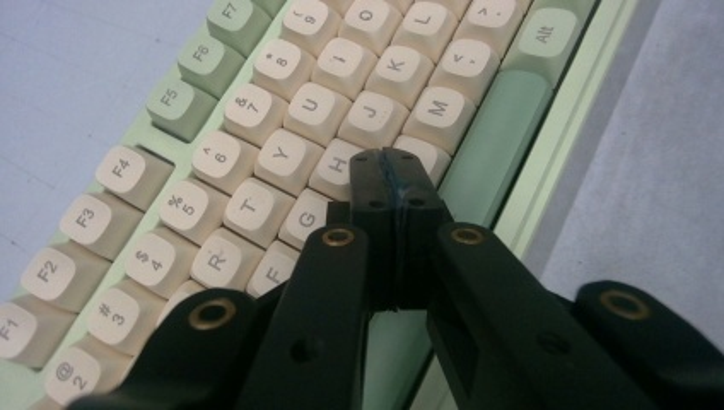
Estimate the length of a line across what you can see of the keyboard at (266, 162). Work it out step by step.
Actual span ≈ 18.5 cm
Edges: (59, 231), (615, 47)
Span in pixels = √((615 − 59)² + (231 − 47)²) = 586 px
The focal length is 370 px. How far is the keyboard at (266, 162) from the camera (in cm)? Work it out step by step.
Depth = focal length × actual span ÷ span in pixels = 370 × 18.5 ÷ 586 = 11.7 cm
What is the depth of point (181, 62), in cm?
12.7
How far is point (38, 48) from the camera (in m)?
0.213
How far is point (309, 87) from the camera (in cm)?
12.1
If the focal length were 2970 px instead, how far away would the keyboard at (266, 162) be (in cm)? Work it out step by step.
Depth = focal length × actual span ÷ span in pixels = 2970 × 18.5 ÷ 586 = 93.8 cm
